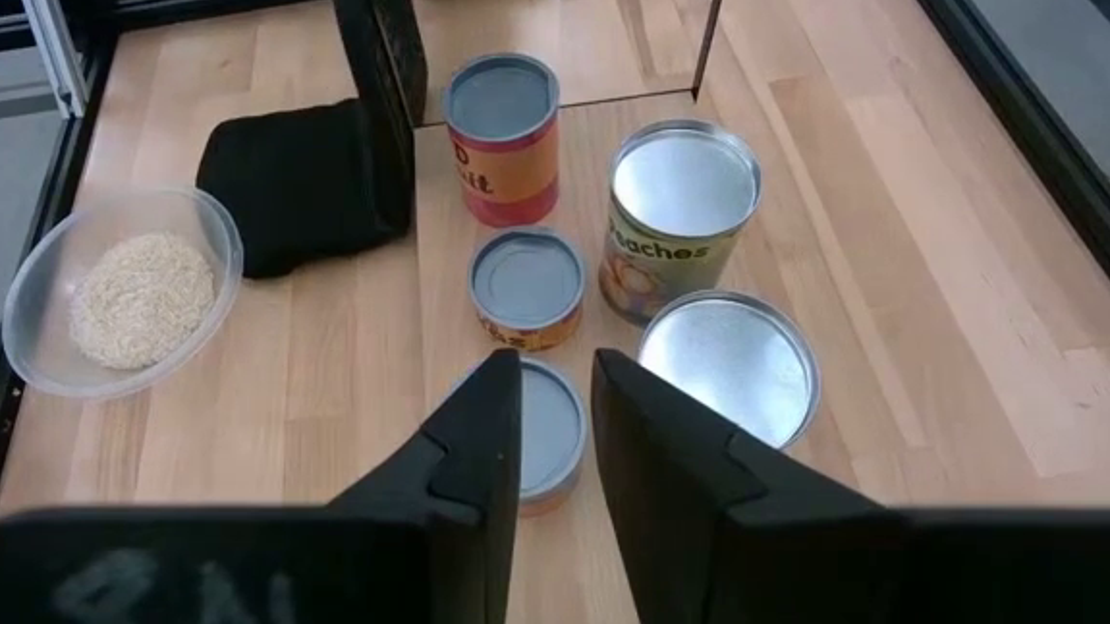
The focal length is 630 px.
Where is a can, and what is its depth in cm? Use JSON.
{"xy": [684, 170], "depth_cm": 28.9}
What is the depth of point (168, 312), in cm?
43.1
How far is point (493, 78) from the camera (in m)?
0.353
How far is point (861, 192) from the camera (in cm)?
44.1
